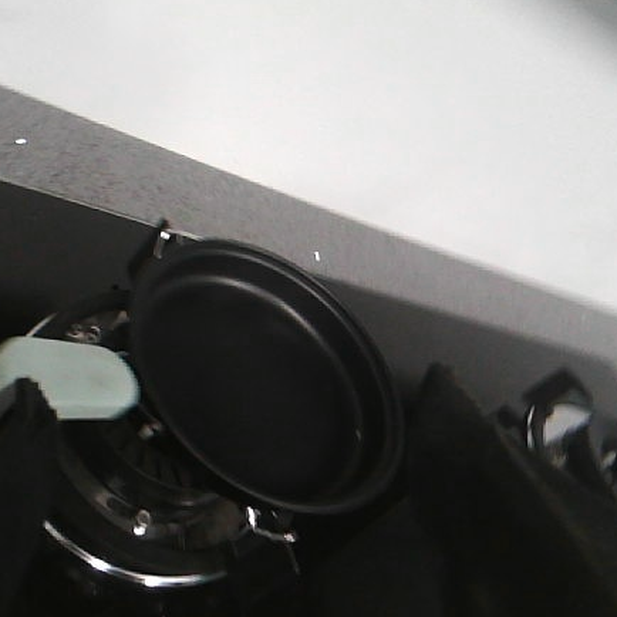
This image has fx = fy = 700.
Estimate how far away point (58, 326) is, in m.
0.357
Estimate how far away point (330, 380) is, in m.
0.400
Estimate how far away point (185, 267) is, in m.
0.387
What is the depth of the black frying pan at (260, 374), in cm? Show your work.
True size ≈ 16.1 cm
Edge pixels: (159, 258), (371, 498)
Size in the image = sqrt((371 - 159)^2 + (498 - 258)^2) = 320 px
Distance = focal length * true size / size in the image = 700 * 16.1 / 320 = 35.2 cm
